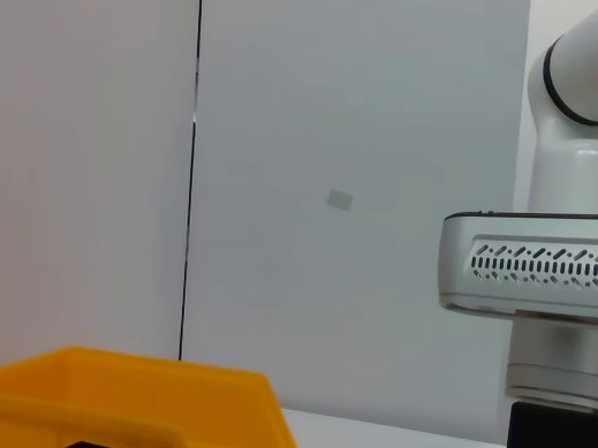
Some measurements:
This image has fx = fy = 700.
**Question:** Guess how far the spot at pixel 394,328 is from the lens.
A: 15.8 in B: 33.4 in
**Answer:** B: 33.4 in

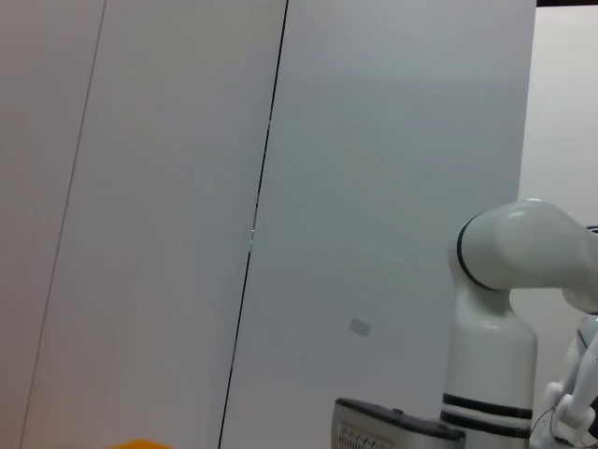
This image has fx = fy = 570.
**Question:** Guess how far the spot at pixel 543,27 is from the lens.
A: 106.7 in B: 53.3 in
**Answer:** A: 106.7 in

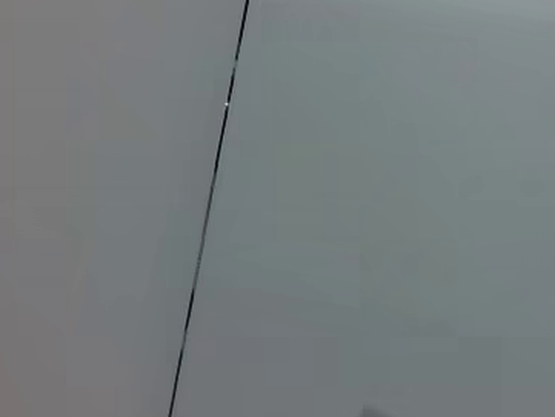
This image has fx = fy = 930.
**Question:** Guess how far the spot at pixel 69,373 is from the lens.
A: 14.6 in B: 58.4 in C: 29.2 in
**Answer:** C: 29.2 in

